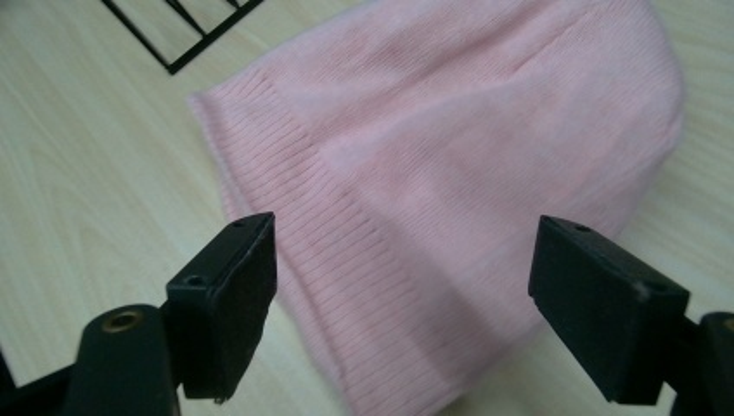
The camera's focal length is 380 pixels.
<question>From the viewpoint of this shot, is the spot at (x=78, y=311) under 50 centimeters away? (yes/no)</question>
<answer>yes</answer>
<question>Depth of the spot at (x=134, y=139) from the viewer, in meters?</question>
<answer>Somewhere near 0.242 meters.</answer>
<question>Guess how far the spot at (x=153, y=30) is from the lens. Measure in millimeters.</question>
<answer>I'd say 274 millimeters.</answer>
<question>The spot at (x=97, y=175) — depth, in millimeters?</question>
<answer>238 millimeters.</answer>
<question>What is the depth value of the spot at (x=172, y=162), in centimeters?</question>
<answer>22.9 centimeters or so.</answer>
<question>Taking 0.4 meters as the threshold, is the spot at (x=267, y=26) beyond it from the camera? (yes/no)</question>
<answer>no</answer>
